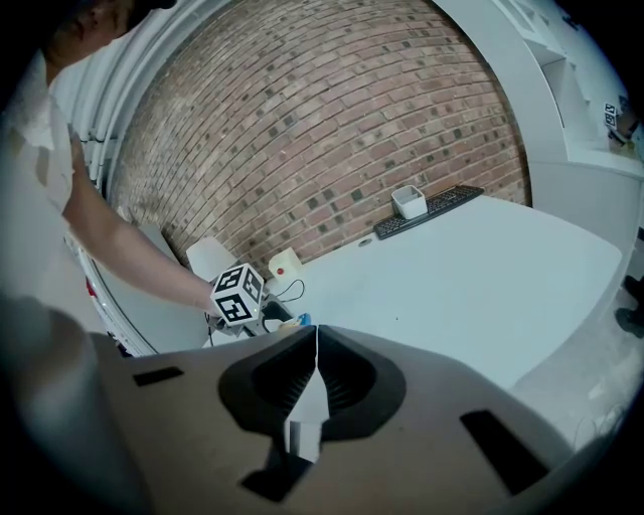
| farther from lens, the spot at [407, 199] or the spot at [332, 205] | The spot at [332, 205] |
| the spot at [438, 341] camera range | 16 cm |
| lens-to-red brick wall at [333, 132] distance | 50 cm |
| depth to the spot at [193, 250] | 53 cm |
